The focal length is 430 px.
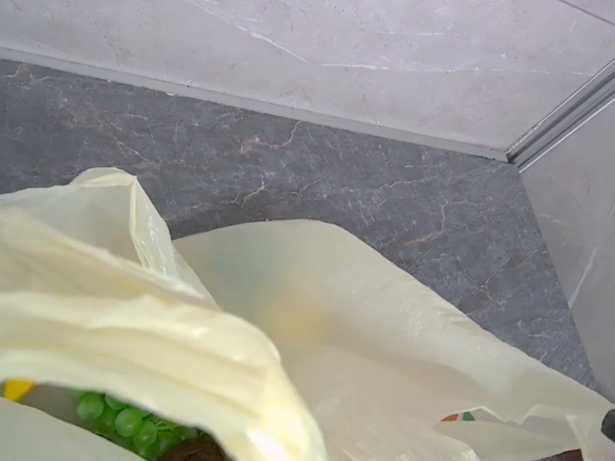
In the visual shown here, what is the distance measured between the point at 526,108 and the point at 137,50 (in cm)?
57.9

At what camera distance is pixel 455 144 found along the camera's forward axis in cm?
71.3

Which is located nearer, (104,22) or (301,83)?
(104,22)

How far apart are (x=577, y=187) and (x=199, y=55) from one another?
24.18 inches

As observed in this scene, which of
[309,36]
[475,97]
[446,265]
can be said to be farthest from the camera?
[475,97]

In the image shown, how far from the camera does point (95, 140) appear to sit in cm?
44.9

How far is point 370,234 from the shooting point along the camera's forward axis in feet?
1.786

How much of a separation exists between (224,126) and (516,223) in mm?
477

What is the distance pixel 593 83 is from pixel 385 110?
326mm

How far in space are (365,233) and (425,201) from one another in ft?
0.420

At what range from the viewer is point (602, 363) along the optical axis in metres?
0.649

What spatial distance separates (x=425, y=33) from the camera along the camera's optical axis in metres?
0.544

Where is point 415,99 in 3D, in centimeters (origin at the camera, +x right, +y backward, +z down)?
(15.9, -63.7, -17.6)

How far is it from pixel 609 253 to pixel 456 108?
319mm

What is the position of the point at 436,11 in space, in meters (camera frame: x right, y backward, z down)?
(0.153, -0.522, -0.238)

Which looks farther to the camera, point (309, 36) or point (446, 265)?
point (446, 265)

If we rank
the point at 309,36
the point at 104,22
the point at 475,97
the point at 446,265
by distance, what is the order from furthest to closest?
the point at 475,97
the point at 446,265
the point at 309,36
the point at 104,22

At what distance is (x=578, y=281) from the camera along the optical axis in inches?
27.20

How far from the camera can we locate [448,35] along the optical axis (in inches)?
21.74

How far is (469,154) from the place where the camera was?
71.0cm

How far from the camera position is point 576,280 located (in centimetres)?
69.4

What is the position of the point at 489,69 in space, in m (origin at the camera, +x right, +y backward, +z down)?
(0.256, -0.613, -0.208)
